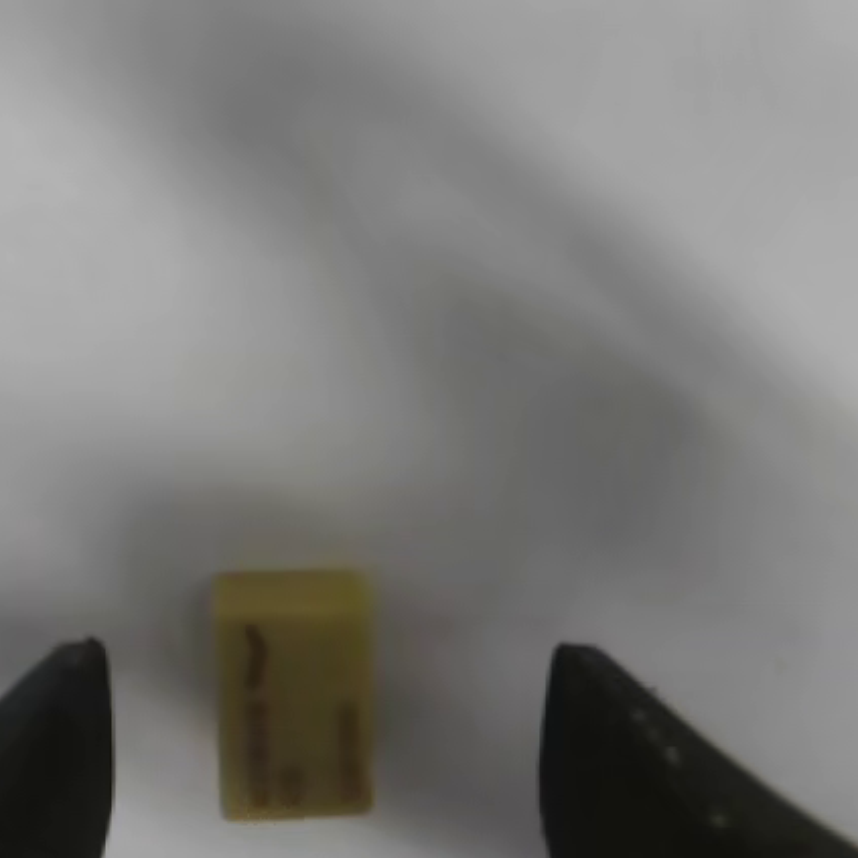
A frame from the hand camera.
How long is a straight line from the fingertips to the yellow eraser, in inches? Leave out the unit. 0.5
